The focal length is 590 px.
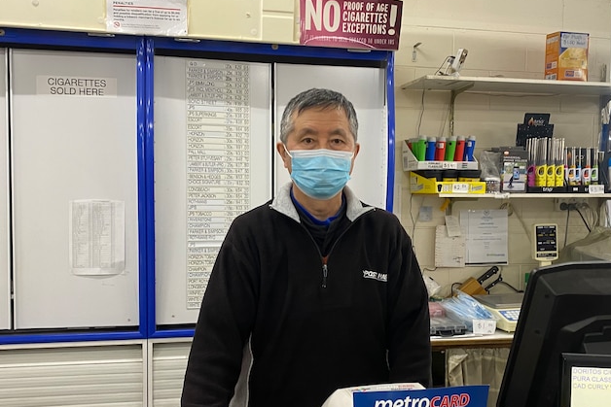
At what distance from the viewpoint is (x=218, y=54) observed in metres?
2.78

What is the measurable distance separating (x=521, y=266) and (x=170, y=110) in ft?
7.55

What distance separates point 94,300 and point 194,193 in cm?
66

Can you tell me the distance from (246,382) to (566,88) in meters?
2.70

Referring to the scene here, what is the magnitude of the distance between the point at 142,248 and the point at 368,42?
4.54ft

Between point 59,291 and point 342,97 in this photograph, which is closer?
point 342,97

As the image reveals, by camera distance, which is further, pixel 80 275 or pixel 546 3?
pixel 546 3

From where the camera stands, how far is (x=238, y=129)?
280 cm

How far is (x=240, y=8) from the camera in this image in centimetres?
261

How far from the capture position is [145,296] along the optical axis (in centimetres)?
265

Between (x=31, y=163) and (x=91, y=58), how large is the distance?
1.75 ft

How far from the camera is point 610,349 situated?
1223 millimetres

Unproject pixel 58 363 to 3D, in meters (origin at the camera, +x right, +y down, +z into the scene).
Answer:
(-1.09, 0.71, 2.61)

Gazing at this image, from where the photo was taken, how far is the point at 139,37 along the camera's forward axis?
8.60 ft

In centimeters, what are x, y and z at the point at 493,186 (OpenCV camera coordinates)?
(103, -9, 320)

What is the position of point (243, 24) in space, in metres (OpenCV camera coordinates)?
(-0.27, -0.78, 2.62)

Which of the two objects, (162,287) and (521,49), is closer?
(162,287)

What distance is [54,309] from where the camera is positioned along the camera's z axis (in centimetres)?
264

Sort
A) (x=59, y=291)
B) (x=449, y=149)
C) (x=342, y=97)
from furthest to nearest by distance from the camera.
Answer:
(x=449, y=149) → (x=59, y=291) → (x=342, y=97)

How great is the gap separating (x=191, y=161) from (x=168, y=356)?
91cm

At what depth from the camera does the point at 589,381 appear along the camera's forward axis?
1.00 meters

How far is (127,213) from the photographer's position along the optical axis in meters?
2.69

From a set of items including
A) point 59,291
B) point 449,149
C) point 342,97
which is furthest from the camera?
point 449,149
